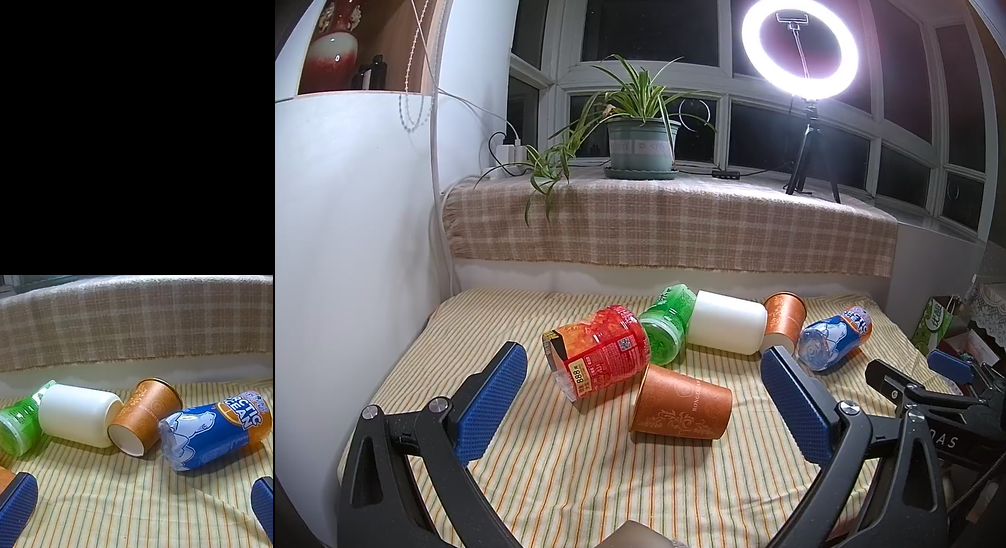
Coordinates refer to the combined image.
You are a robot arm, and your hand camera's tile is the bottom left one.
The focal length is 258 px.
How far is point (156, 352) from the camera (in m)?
0.423
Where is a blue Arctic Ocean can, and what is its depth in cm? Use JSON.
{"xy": [215, 435], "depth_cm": 26.2}
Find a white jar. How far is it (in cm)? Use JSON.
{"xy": [79, 415], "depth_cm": 30.7}
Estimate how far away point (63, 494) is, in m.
0.268
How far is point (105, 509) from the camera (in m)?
0.248
